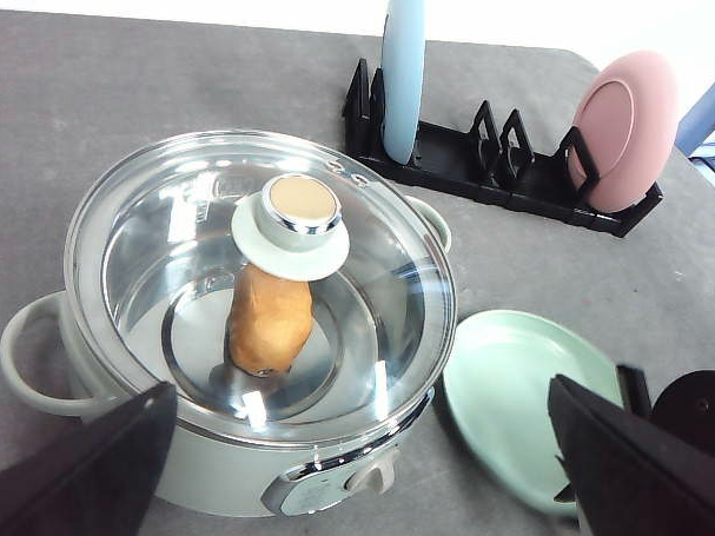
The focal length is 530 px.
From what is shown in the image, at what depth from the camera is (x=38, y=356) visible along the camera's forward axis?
0.401 m

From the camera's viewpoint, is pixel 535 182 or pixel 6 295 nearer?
pixel 6 295

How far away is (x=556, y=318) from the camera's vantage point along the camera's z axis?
59.8 centimetres

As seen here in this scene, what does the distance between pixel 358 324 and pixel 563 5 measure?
83.8cm

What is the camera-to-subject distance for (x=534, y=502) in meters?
0.448

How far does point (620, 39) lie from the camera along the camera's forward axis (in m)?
1.101

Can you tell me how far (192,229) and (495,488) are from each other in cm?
32.2

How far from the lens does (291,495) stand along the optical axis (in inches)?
12.00

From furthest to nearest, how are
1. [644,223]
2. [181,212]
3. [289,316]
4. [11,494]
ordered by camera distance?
[644,223] > [181,212] > [289,316] > [11,494]

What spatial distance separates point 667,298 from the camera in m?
0.682

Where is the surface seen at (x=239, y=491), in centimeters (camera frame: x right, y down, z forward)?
(-6.7, 12.7, 30.7)

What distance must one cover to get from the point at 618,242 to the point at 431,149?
0.287 m

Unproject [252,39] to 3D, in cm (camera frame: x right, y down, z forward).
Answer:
(-14.7, -32.2, 75.7)

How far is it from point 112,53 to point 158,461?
654 millimetres

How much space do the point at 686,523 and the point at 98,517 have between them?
9.3 centimetres

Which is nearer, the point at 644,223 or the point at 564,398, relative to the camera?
the point at 564,398

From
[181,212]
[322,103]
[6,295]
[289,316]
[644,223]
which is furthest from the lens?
[644,223]

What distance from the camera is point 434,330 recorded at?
36.2 centimetres

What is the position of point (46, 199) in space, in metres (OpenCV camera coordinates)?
(-0.278, -0.061, 0.487)

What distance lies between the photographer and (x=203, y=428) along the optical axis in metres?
0.264

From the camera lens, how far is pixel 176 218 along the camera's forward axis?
0.392 m

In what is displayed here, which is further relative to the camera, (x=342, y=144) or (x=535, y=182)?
(x=535, y=182)

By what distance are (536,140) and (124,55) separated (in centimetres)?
58.9
